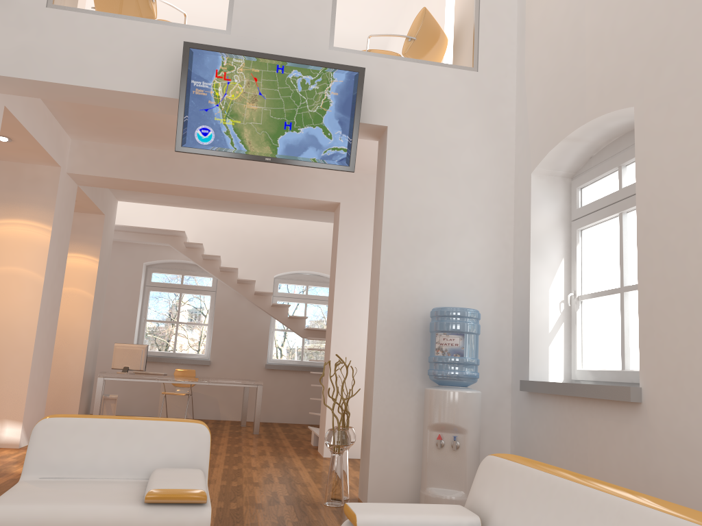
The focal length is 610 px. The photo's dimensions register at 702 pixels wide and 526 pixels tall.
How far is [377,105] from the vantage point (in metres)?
5.03

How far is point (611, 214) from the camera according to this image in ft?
14.0

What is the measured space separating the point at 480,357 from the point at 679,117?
2349mm

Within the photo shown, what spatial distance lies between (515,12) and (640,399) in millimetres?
3657

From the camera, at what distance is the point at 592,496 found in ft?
6.56

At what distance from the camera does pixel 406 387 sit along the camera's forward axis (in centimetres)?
469

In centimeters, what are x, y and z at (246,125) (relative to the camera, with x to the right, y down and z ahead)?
(-80, -106, 467)

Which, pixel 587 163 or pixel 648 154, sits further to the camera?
pixel 587 163

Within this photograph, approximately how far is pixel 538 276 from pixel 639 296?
135cm

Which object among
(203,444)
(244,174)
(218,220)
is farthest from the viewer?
(218,220)

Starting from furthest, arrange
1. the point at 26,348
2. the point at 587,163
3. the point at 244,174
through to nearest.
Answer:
the point at 244,174 → the point at 26,348 → the point at 587,163

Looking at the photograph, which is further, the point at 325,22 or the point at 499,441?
the point at 325,22

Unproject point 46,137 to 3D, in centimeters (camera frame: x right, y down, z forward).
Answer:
(-308, -127, 614)

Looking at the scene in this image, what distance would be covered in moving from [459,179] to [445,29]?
1357 mm

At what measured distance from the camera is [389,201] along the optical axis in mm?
4910

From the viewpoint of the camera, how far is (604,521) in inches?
74.6

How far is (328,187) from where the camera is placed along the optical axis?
7399mm

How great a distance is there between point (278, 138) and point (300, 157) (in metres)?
0.22

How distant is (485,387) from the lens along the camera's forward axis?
15.8ft

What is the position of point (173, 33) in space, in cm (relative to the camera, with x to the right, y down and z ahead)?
(-141, -182, 482)

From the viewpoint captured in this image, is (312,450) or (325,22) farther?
(312,450)

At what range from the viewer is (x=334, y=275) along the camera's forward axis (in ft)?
23.9

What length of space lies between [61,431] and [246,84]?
2.78 meters
